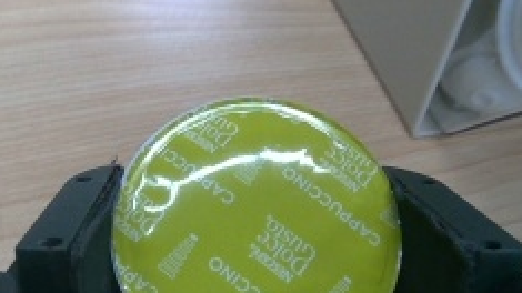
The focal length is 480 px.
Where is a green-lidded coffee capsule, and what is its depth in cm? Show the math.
Location: (256, 229)
Edge pixels: (114, 238), (398, 238)
Size in pixels = 398 - 114 = 284 px
Actual size ≈ 5.4 cm
Distance from the camera = focal length · actual size / size in pixels = 480 · 5.4 / 284 = 9.1 cm
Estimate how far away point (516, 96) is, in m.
0.15
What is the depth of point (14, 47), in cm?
18.9
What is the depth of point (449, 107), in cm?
17.2
